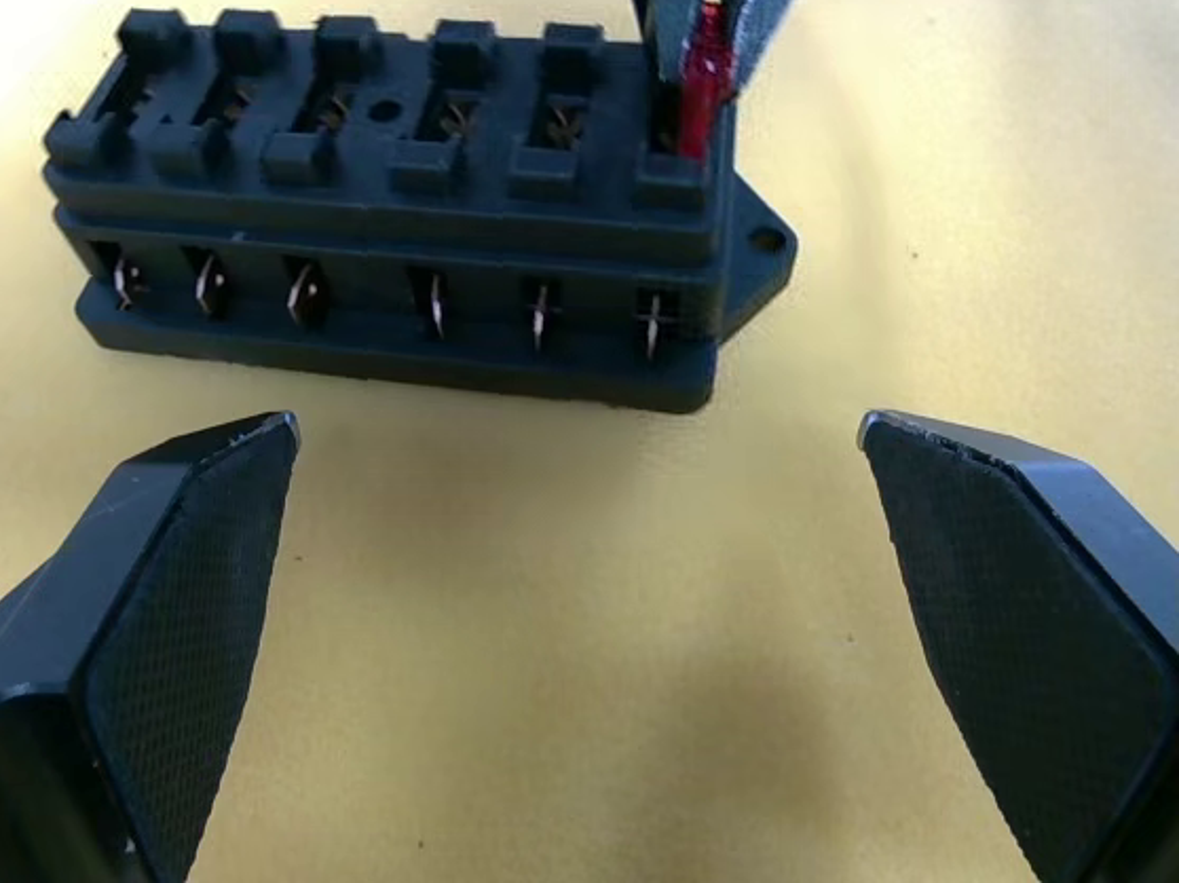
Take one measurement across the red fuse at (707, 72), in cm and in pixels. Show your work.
True size ≈ 1.9 cm
Edges: (702, 159), (712, 3)
Size in the image = √((712 - 702)² + (159 - 3)²) = 156 px
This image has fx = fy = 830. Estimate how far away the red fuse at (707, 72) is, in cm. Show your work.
Depth = focal length × true size / size in the image = 830 × 1.9 / 156 = 10.1 cm
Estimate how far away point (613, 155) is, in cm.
11.4
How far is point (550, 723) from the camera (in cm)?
10.2
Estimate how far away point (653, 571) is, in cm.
11.4
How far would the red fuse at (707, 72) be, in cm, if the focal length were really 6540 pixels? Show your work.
Depth = focal length × true size / size in the image = 6540 × 1.9 / 156 = 79.7 cm
